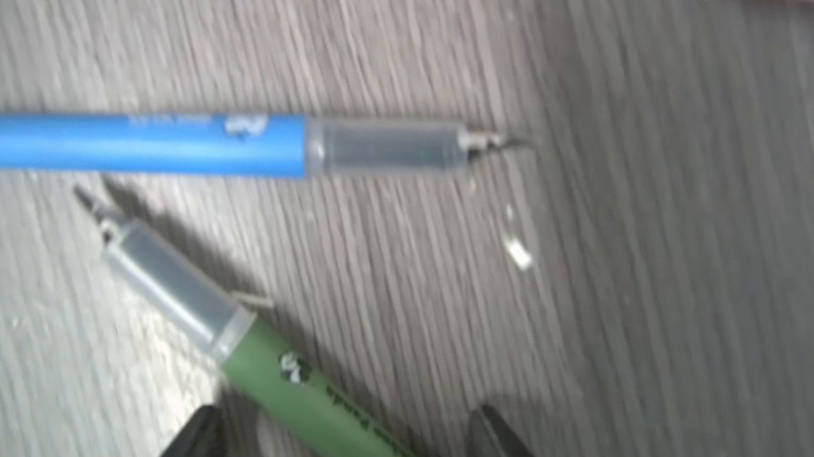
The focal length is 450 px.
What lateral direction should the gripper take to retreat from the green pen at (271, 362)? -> Right
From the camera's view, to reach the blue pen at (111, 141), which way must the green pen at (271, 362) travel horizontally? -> Left
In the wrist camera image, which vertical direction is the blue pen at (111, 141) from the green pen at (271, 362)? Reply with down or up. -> Up
